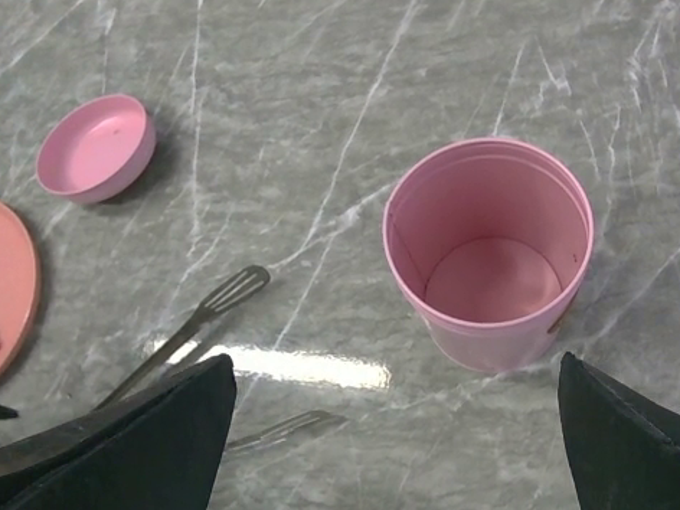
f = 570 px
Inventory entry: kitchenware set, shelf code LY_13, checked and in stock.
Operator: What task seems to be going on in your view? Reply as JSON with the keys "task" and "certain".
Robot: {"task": "handling kitchenware on a marbled surface", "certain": false}
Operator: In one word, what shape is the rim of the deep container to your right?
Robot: Round
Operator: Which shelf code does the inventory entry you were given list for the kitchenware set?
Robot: LY_13
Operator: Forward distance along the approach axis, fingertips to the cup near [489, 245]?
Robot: The cup near [489, 245] is 0.232 m ahead.
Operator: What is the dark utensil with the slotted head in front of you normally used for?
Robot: Flipping or lifting food
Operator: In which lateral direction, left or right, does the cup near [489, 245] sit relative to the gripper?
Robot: Should be right.
